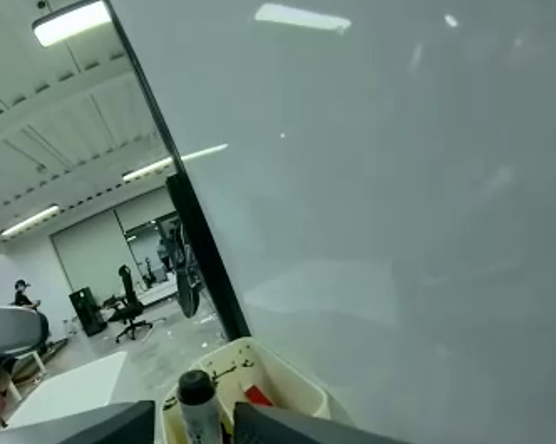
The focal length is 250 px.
Input: How far does the camera sit from the spot at pixel x=260, y=170?
Output: About 0.4 feet
Input: Depth of the spot at pixel x=37, y=290 from the viewer?
Output: About 9.2 feet
Input: Find the distance between the spot at pixel x=62, y=201 and the camera.
Output: About 9.6 feet
Input: Please compare the spot at pixel x=144, y=200 and the spot at pixel x=133, y=89 and say which is nearer to the camera.
Output: The spot at pixel x=133, y=89
